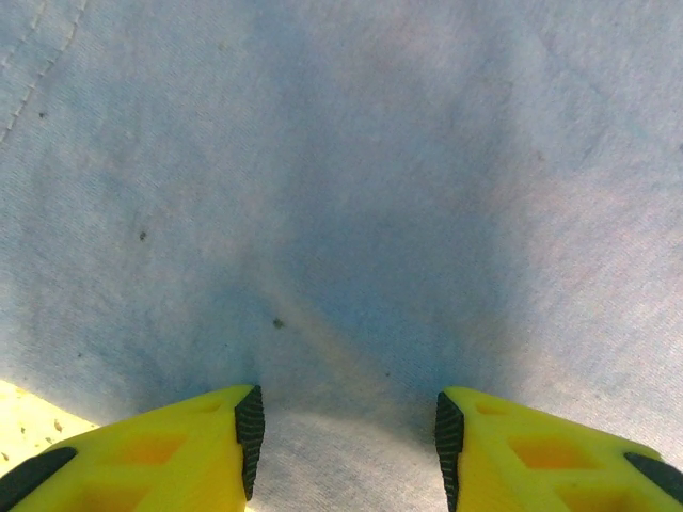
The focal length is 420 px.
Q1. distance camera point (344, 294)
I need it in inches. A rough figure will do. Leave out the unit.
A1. 4

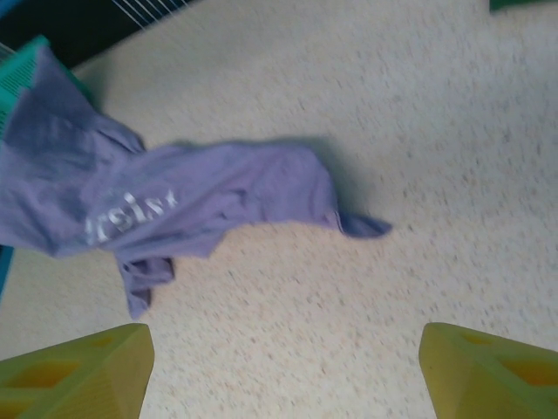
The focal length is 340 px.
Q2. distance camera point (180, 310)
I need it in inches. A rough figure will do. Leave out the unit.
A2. 15

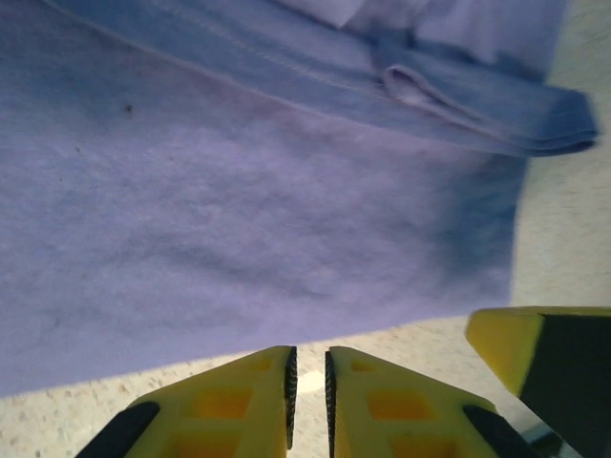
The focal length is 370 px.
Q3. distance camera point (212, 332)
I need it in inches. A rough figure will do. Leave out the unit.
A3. 7

